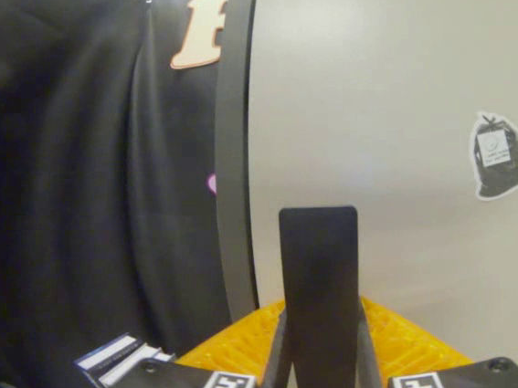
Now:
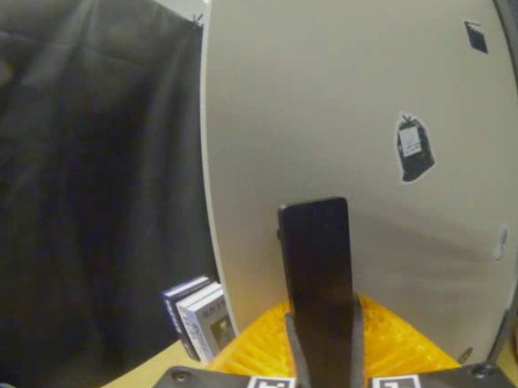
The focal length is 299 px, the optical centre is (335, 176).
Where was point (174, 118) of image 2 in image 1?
[94, 104]
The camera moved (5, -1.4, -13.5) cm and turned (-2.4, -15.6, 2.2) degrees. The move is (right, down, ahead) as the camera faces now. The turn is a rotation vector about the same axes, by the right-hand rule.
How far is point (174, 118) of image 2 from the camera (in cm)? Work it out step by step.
Match in image 1: (94, 104)
Lens distortion: too large to triangulate
Estimated depth ≈ 91.8 cm
